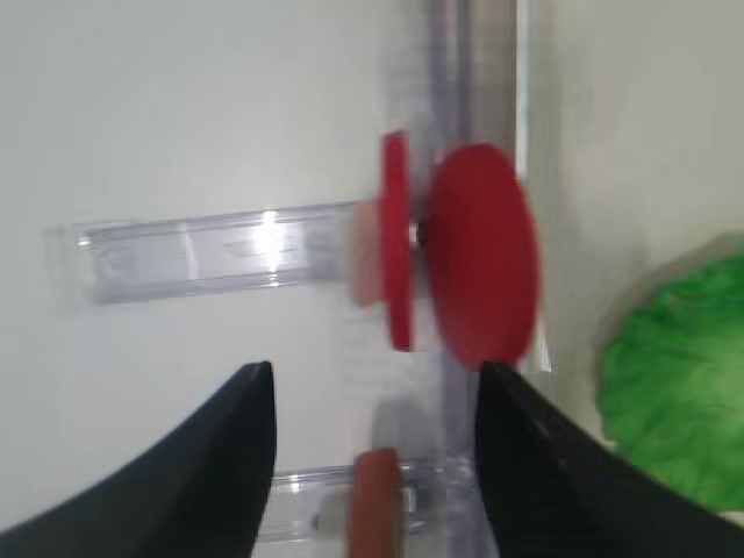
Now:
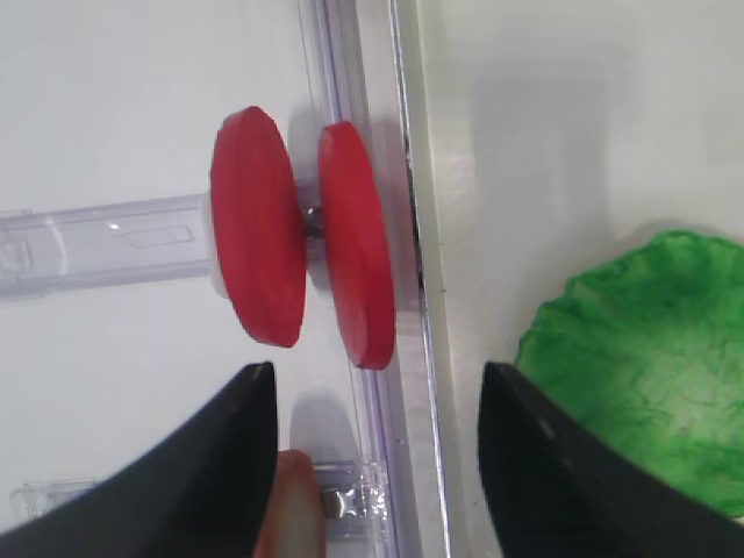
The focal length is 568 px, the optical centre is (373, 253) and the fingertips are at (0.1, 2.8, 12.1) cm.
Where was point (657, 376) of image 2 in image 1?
[727, 374]
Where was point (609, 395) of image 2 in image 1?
[682, 392]
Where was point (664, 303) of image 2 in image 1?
[738, 310]
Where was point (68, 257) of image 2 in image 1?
[198, 262]
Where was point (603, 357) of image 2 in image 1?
[683, 358]
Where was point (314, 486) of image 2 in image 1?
[395, 481]
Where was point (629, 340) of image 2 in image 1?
[707, 342]
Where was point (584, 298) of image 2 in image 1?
[673, 305]
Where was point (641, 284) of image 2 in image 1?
[721, 292]
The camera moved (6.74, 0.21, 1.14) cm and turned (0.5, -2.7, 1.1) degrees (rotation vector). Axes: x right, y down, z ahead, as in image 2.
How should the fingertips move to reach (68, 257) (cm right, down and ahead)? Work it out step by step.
Same point in image 1: (198, 262)
Lens distortion: small
Without the rotation = (198, 262) rotated by (-0.5, 2.7, -1.1) degrees = (227, 270)
Disparity in x = 227 - 68 = 159 px
Pixels from centre = 227 - 373 = -146 px
Depth = (focal length * move right - pixels from centre * move ahead) / disparity = (568 * 6.74 - (-146) * 1.14) / 159 = (3828.32 - (-166.44)) / 159 = 3994.76 / 159 = 25.1 cm
Right of the camera = (x - centre x) * depth / focal length = (68 - 373) * 25.1 / 568 = -13.5 cm
Down from the camera = (y - centre y) * depth / focal length = (257 - 253) * 25.1 / 568 = 0.2 cm
From the fingertips = (right, down, depth) - fingertips = (-13.5, 0.2, 25.1) - (0.1, 2.8, 12.1) = (-13.6, -2.6, 13.0) cm
Would the fingertips close on that exact spot? no
